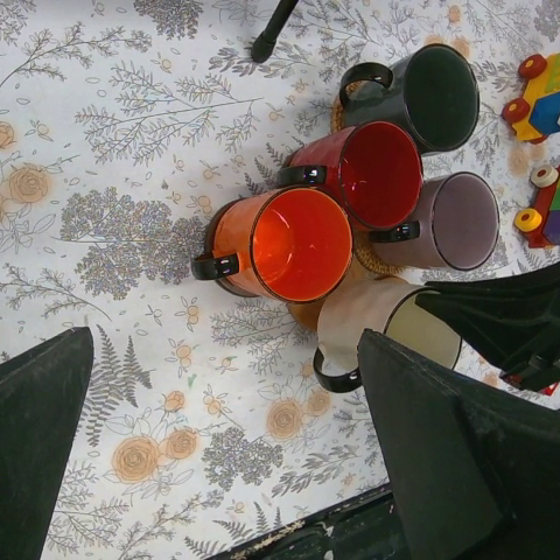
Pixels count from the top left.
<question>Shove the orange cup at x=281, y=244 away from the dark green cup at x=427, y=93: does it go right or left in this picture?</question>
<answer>Left</answer>
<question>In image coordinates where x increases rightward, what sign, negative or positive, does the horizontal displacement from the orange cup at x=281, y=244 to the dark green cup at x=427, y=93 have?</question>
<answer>Positive</answer>
